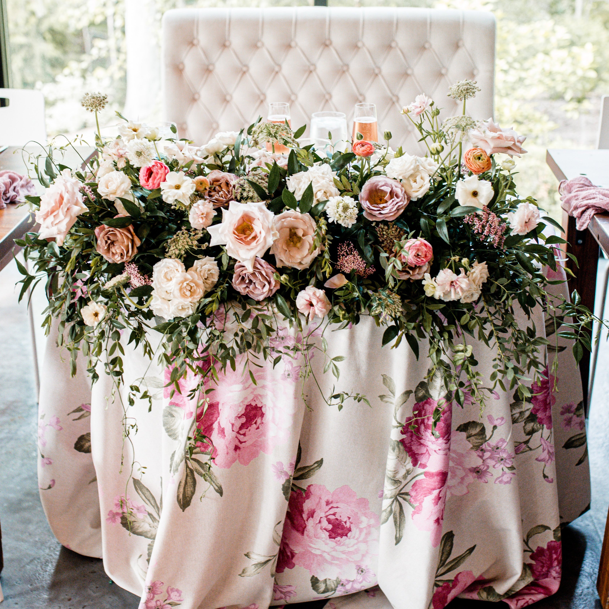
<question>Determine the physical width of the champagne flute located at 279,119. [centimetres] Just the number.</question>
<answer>6.3</answer>
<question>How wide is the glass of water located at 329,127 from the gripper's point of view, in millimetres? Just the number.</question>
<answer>95</answer>
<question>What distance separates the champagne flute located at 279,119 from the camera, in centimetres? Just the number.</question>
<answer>271.6</answer>
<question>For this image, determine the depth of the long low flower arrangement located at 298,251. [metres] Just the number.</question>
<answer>2.034</answer>
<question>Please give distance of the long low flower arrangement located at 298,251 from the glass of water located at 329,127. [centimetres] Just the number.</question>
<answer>85.4</answer>
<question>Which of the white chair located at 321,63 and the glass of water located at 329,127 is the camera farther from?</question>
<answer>white chair</answer>
